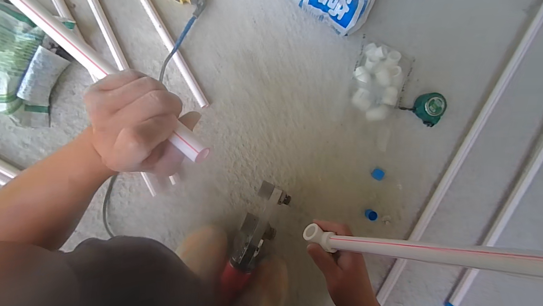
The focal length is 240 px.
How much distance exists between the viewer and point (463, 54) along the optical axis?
622 millimetres

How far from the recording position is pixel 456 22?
0.633 metres

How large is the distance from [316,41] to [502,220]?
2.014ft

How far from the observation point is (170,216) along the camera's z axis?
56.9cm

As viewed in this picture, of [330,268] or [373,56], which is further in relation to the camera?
[373,56]

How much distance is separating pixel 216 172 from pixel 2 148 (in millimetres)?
475

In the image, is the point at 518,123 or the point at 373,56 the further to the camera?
the point at 518,123

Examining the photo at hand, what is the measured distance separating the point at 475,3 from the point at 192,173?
2.698 ft

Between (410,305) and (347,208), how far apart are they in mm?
292

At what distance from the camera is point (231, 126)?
0.570m

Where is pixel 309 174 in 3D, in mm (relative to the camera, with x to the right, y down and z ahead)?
(90, 52, 579)

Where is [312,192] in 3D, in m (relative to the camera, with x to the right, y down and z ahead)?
(0.098, 0.095, 0.583)

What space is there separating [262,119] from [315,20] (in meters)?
0.276

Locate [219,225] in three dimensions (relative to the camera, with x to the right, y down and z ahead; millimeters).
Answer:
(-121, 169, 560)

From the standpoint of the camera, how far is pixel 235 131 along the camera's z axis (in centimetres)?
57.1

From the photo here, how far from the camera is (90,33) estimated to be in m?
0.551

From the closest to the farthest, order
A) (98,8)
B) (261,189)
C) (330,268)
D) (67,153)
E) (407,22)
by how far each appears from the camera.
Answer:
(67,153)
(330,268)
(261,189)
(98,8)
(407,22)

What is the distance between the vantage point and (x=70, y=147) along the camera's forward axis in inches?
10.34

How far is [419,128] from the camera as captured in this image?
583 mm

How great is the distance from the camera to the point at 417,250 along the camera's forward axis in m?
0.284

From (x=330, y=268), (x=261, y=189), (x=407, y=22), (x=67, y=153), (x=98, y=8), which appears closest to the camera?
(x=67, y=153)

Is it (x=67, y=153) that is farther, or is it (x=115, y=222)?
(x=115, y=222)

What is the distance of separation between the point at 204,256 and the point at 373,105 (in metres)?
0.513
